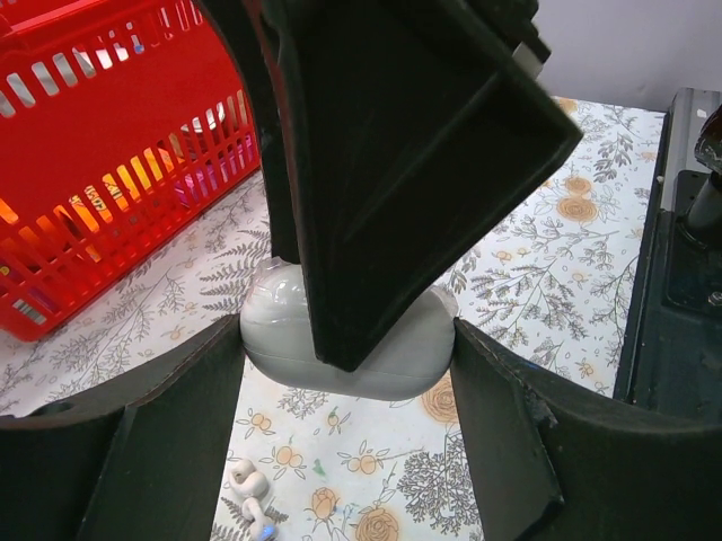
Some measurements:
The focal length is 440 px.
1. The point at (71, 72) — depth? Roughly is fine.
Approximately 33 centimetres.
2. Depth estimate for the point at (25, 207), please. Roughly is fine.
Approximately 34 centimetres.
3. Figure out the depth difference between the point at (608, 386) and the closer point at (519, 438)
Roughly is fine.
Approximately 24 centimetres.
